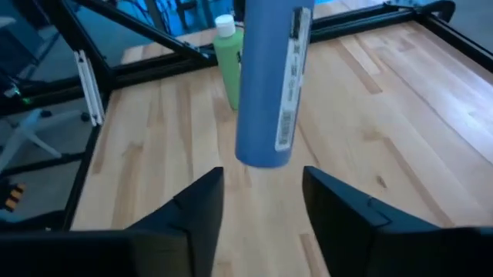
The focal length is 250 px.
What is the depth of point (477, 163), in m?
0.331
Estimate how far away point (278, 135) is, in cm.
19.2
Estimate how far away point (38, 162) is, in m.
1.647
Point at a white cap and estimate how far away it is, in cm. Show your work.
Location: (225, 20)
Endpoints: (223, 15), (228, 36)
Span in pixels = √((228 − 223)² + (36 − 15)²) = 22 px
Actual span ≈ 3.3 cm
Distance from the camera = focal length × actual span ÷ span in pixels = 250 × 3.3 ÷ 22 = 37.5 cm
